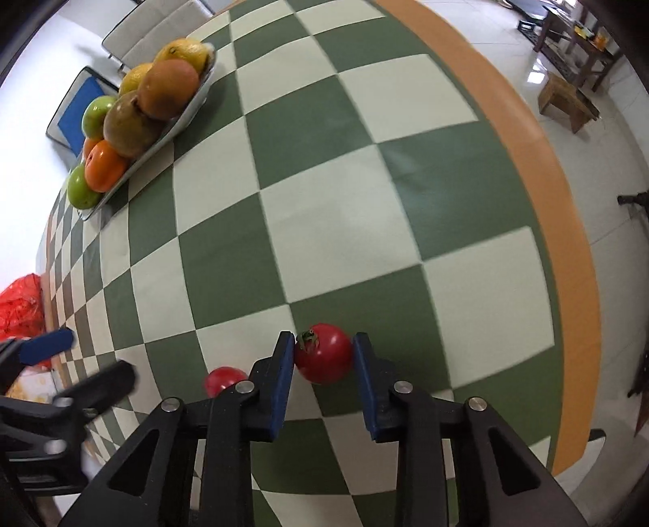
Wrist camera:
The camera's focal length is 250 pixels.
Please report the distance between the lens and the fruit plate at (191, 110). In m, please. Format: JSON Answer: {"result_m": 0.154}
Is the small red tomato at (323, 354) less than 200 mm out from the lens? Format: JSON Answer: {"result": true}
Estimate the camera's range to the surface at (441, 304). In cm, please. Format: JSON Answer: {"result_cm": 12.3}
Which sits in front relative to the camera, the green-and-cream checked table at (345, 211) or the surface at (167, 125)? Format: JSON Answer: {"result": "green-and-cream checked table at (345, 211)"}
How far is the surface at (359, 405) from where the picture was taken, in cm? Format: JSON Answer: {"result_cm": 13.2}
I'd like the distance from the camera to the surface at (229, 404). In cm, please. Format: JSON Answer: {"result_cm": 6.8}
